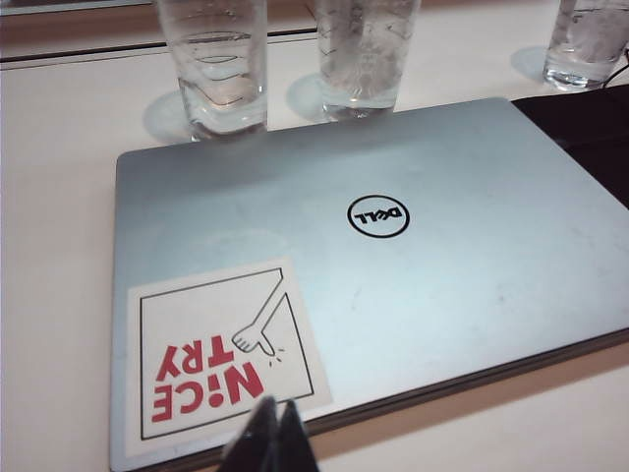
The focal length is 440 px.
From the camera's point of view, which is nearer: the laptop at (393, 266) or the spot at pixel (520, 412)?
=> the spot at pixel (520, 412)
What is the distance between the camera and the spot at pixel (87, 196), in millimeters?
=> approx. 324 millimeters
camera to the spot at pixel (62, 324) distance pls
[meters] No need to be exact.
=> approx. 0.25 meters
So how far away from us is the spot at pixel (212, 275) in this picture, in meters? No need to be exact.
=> approx. 0.25 meters
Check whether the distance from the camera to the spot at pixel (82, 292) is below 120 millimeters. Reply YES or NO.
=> NO
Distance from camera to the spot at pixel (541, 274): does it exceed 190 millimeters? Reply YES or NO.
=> YES
